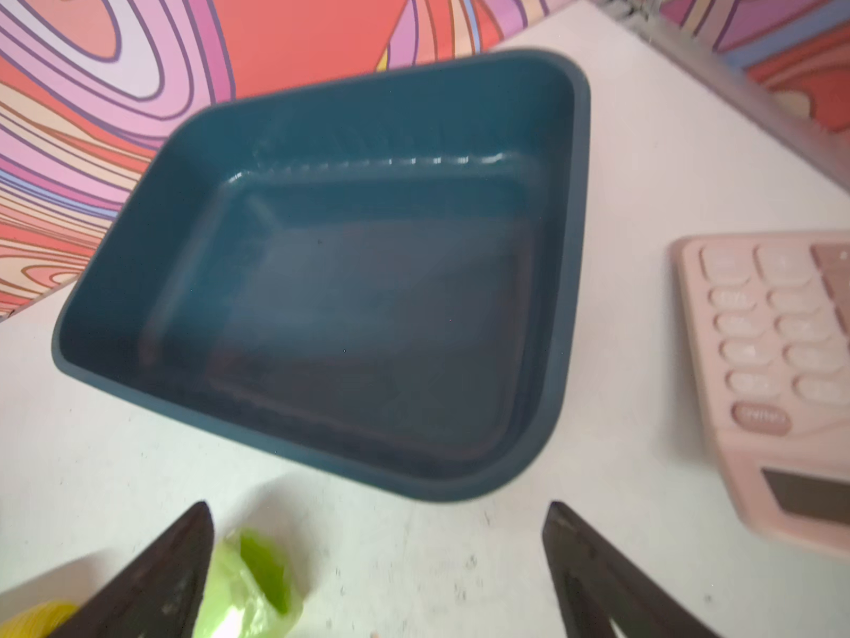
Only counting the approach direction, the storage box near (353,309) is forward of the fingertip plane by 183 millimetres.
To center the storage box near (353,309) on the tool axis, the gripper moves 20 millimetres left and 27 millimetres down.
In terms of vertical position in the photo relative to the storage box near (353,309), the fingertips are further down.
